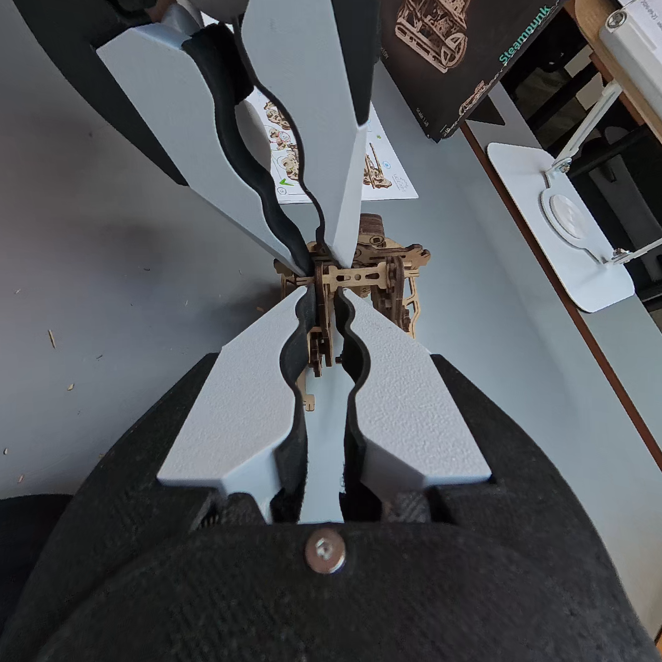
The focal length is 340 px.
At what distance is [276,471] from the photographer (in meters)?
0.072

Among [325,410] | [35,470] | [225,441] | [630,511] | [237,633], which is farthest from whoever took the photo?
[630,511]

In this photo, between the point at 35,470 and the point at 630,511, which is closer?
the point at 35,470

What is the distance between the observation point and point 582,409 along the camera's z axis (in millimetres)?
291

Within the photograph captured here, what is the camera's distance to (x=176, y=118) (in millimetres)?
99

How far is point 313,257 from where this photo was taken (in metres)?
0.151

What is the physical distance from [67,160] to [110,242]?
0.052 metres

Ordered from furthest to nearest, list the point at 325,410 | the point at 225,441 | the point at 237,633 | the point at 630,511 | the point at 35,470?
the point at 630,511, the point at 325,410, the point at 35,470, the point at 225,441, the point at 237,633

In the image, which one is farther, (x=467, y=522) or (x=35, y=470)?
(x=35, y=470)

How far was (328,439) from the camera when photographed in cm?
18.3

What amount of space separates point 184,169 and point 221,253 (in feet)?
0.275

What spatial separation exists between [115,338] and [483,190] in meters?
0.363

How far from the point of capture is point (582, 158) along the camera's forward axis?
108.4cm

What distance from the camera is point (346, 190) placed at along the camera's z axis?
0.112 metres

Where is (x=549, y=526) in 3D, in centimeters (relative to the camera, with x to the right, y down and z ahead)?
(3.7, 3.3, 5.8)

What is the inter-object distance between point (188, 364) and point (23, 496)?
72 millimetres

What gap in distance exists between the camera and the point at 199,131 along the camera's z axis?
0.101 m

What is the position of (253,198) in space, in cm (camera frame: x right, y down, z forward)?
(-2.8, -4.7, 11.7)

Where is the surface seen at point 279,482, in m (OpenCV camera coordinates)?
(-0.011, 0.033, 0.074)

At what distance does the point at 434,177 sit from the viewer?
0.320 metres

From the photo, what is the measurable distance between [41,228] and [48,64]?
0.111 metres

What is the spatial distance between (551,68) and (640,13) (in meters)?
2.438
